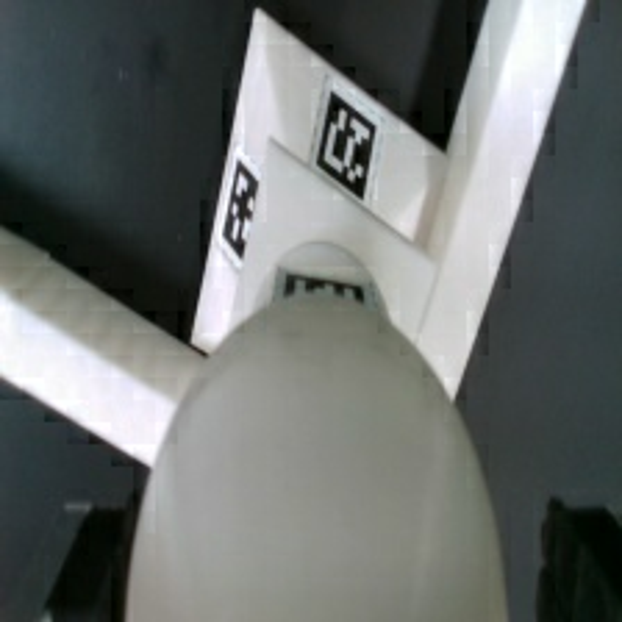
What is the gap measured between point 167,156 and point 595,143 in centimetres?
18.5

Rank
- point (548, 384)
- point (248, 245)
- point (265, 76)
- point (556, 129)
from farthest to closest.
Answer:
point (548, 384) → point (556, 129) → point (265, 76) → point (248, 245)

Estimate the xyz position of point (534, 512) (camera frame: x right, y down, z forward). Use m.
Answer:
(0.113, 0.060, 0.228)

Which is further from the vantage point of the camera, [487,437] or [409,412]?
[487,437]

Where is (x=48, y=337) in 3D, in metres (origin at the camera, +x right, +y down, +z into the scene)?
(-0.104, 0.007, 0.171)

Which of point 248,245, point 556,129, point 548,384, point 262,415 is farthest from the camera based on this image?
point 548,384

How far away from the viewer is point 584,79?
0.19 m

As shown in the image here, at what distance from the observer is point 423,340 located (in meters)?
0.17

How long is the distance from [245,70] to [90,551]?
0.12m

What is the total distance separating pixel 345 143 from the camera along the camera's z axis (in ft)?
0.56

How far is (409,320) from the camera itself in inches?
5.41

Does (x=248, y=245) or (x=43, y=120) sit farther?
(x=43, y=120)

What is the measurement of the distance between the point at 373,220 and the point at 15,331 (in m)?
0.14

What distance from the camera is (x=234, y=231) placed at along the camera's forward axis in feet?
0.59

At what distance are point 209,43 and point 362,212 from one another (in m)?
0.09

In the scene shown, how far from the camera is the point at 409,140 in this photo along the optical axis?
177 mm

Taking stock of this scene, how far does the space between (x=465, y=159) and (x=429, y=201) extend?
0.69 inches

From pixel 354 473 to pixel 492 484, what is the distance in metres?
0.18

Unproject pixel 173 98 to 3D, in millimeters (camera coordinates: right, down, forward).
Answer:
(-59, -49, 183)

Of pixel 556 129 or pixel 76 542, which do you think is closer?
pixel 76 542

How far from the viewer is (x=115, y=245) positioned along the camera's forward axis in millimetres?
195

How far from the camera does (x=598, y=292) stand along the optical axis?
20.5cm

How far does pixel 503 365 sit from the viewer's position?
0.693 feet
